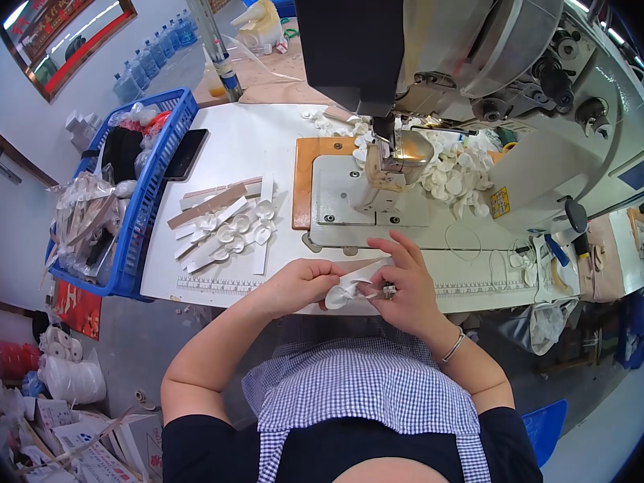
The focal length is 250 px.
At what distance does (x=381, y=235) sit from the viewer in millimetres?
422

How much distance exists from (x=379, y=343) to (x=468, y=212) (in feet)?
0.979

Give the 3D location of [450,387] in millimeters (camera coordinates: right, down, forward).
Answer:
(152, 170, 225)

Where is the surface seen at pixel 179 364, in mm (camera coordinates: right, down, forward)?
(-194, 168, 266)

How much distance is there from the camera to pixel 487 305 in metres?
0.362

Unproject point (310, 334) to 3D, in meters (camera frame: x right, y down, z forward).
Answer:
(-0.024, 0.199, 0.505)

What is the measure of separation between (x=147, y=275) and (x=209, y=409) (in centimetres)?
32.1

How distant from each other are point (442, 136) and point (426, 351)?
1.376 feet

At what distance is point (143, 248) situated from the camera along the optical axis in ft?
1.500

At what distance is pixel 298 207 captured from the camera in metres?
0.437

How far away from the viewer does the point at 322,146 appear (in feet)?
1.513

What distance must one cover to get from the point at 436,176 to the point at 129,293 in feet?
2.212

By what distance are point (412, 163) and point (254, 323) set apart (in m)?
0.265

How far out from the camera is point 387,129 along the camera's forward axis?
0.232 meters

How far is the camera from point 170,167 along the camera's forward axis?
495 mm

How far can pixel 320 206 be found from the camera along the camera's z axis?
426mm

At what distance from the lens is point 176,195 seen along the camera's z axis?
0.473 metres

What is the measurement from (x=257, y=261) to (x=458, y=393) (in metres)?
0.365
